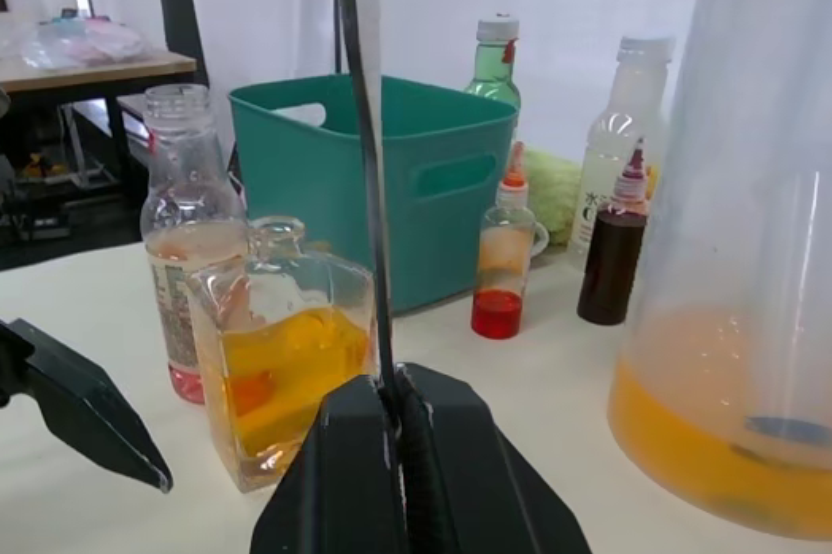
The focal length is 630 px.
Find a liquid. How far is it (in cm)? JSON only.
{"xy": [681, 408], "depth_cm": 33.0}
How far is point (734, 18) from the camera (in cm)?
26.6
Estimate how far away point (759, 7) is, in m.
0.25
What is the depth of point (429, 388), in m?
0.08
